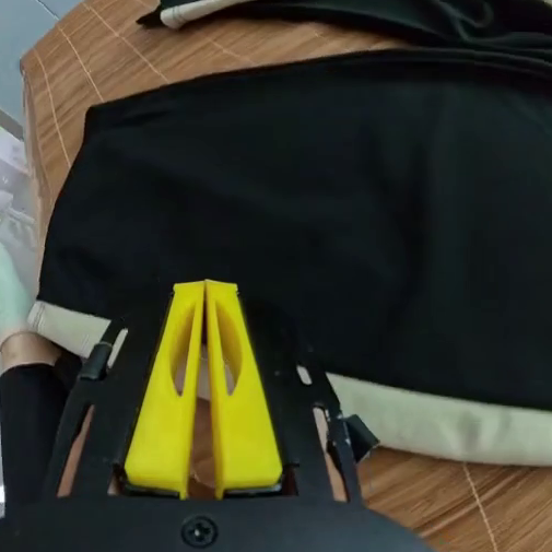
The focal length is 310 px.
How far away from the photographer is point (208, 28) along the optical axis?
30.5cm

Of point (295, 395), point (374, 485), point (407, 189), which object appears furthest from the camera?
point (407, 189)

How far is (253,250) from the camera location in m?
0.205

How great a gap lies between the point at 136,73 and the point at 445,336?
0.412 meters

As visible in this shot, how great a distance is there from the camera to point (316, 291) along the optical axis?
189 millimetres

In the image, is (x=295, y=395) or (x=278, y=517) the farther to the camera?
(x=295, y=395)

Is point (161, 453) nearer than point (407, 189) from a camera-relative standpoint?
Yes

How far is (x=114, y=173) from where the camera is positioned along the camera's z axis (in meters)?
0.253

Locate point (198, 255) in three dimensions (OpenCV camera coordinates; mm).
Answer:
(-54, -15, 213)

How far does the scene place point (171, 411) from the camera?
0.068m

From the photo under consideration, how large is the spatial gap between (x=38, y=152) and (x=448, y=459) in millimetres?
518

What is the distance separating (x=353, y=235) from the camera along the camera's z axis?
0.194 m

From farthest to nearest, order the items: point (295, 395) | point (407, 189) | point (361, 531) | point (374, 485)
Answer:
1. point (407, 189)
2. point (374, 485)
3. point (295, 395)
4. point (361, 531)

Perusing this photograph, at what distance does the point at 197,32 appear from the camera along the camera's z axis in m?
0.308

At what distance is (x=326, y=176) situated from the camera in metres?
0.210

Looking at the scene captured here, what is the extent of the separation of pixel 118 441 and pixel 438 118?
0.876 ft

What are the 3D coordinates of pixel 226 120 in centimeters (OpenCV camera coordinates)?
(-3.7, -13.3, 24.5)

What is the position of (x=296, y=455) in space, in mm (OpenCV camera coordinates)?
(6, 41, 64)

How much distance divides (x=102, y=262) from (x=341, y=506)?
242 mm

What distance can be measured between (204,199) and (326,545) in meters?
0.218

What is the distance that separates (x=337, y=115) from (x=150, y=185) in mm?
162

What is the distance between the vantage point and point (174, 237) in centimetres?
22.1

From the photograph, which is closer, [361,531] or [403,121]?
[361,531]
